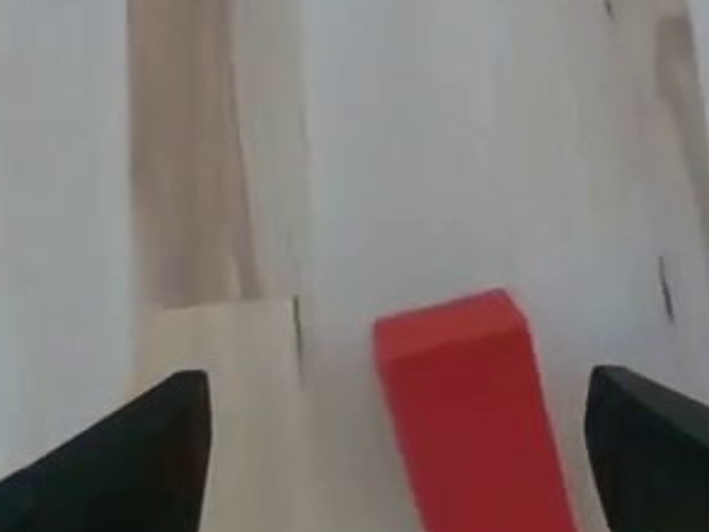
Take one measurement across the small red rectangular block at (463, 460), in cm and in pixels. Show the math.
Actual size ≈ 2.8 cm
Edges: (405, 474), (553, 439)
Size in the image = √((553 - 405)² + (474 - 439)²) = 152 px
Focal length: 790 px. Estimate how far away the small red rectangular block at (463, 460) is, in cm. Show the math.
Depth = focal length · actual size / size in the image = 790 · 2.8 / 152 = 14.6 cm
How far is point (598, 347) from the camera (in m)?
0.16
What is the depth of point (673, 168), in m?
0.16
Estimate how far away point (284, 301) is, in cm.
17.3
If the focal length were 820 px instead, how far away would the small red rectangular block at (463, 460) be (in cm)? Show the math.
Depth = focal length · actual size / size in the image = 820 · 2.8 / 152 = 15.1 cm
